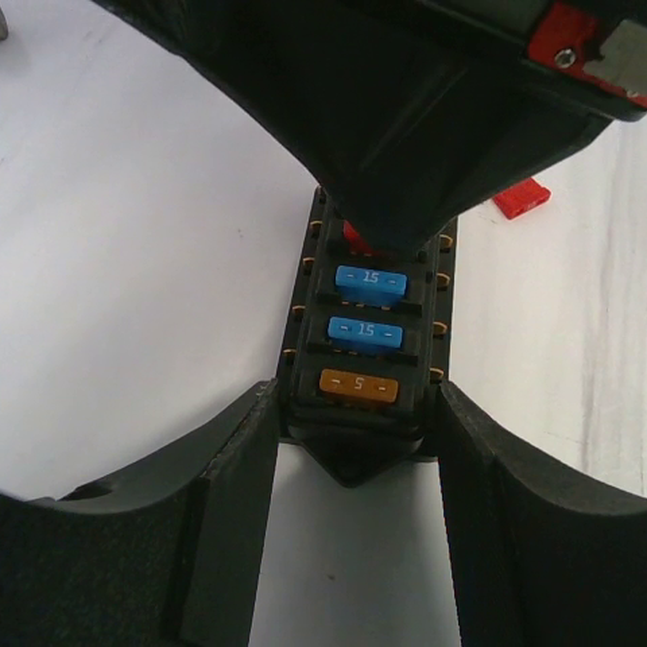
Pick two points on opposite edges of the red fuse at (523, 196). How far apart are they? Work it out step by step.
Physical size ≈ 1.7 cm
Endpoints: (500, 208), (542, 187)
Size in pixels = √((542 - 500)² + (208 - 187)²) = 47 px
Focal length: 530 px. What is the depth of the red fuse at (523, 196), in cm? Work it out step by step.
Distance = focal length × physical size / size in pixels = 530 × 1.7 / 47 = 19.2 cm
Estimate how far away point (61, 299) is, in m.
0.178
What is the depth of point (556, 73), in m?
0.066
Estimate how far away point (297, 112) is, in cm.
9.9
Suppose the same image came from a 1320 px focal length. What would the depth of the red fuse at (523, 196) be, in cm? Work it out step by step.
Distance = focal length × physical size / size in pixels = 1320 × 1.7 / 47 = 47.7 cm
